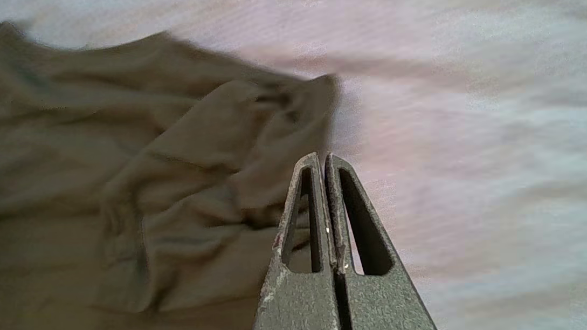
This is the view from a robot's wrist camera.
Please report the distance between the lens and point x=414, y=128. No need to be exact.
23 centimetres.
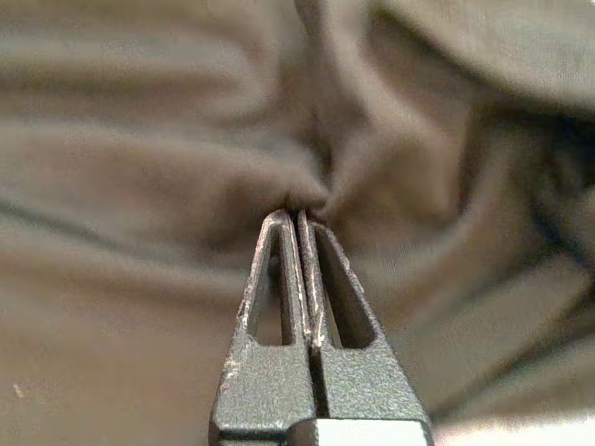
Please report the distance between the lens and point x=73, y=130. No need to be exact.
12 centimetres.
